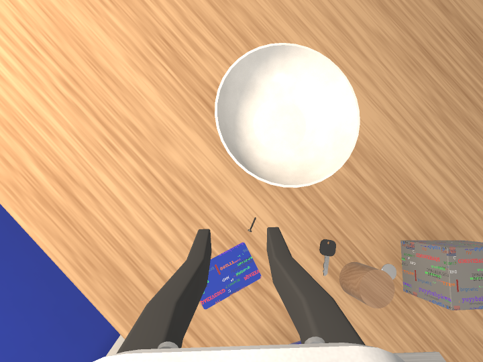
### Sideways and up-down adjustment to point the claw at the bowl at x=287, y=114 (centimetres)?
Needs 7.4 cm right and 3.4 cm up to point at the bowl at x=287, y=114.

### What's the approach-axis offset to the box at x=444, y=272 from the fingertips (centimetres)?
Roughly 14.3 cm.

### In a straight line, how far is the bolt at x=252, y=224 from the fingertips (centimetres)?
The bolt at x=252, y=224 is 23.4 cm away.

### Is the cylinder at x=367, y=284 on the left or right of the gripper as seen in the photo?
Right, I think.

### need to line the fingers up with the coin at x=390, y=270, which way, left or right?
From what I can see, right.

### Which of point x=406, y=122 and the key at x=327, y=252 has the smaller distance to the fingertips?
The key at x=327, y=252 is nearer.

